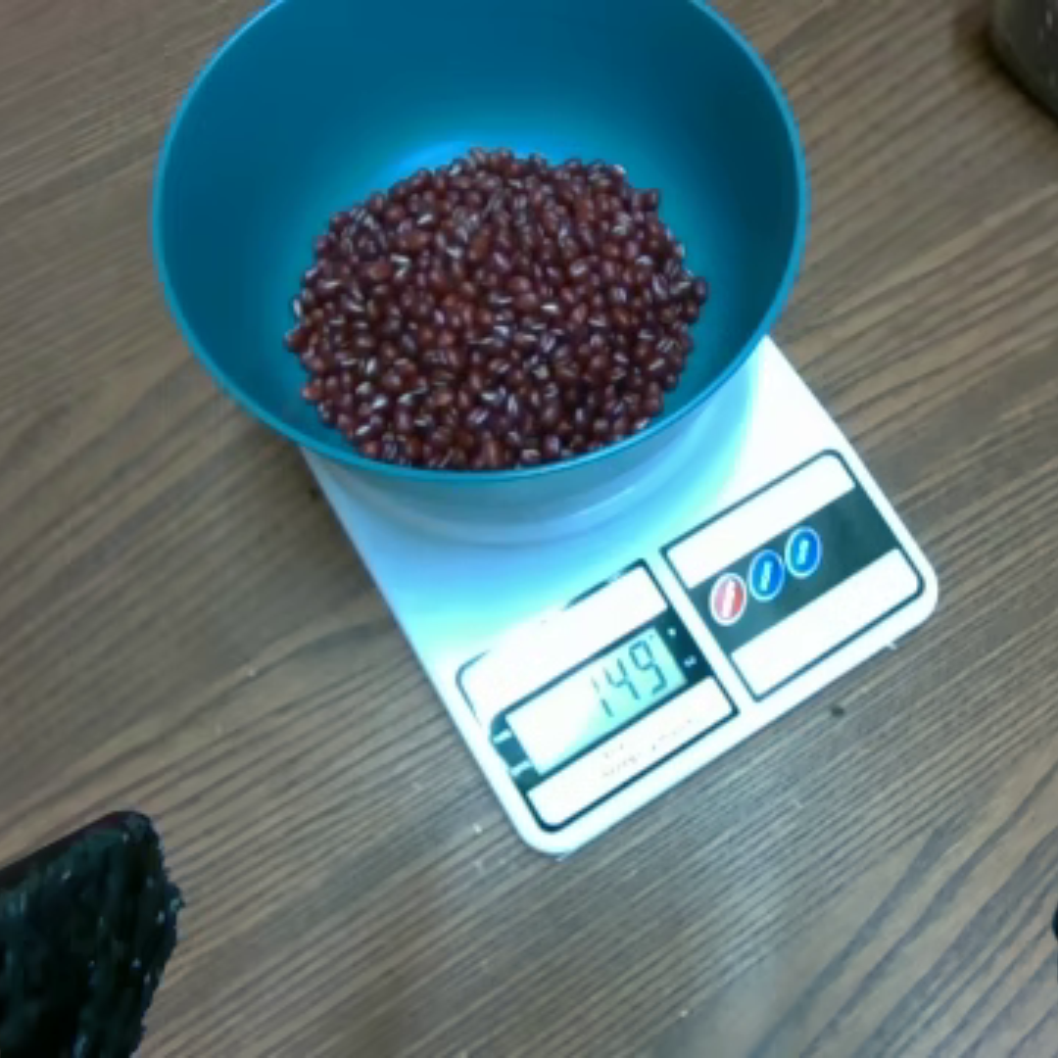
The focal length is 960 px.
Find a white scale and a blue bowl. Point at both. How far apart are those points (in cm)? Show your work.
White scale: pixel (624, 621), depth ≈ 29.3 cm
Blue bowl: pixel (351, 89), depth ≈ 28.9 cm
Difference across the image ≈ 18.2 cm
Depth difference = 29.3 - 28.9 = 0.4 cm
Straight-line distance = √(difference across the image² + depth difference²) = √(18.2² + 0.4²) = 18.2 cm
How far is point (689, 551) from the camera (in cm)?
30.1
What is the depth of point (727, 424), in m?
0.313
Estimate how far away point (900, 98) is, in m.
0.387
